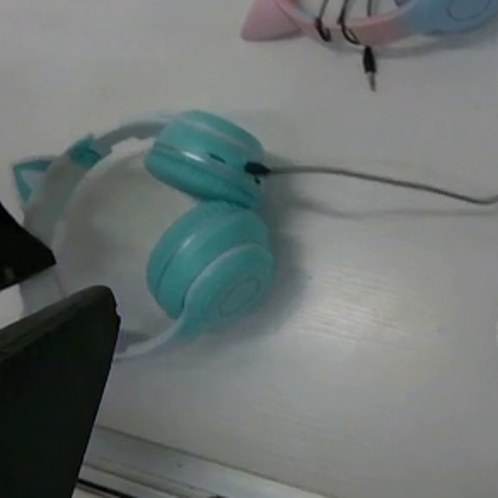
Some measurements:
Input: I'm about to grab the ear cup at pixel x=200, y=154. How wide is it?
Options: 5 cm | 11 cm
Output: 5 cm
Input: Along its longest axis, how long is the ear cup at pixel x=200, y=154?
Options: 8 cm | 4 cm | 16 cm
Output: 8 cm
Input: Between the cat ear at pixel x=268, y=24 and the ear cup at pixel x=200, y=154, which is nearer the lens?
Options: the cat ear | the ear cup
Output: the ear cup
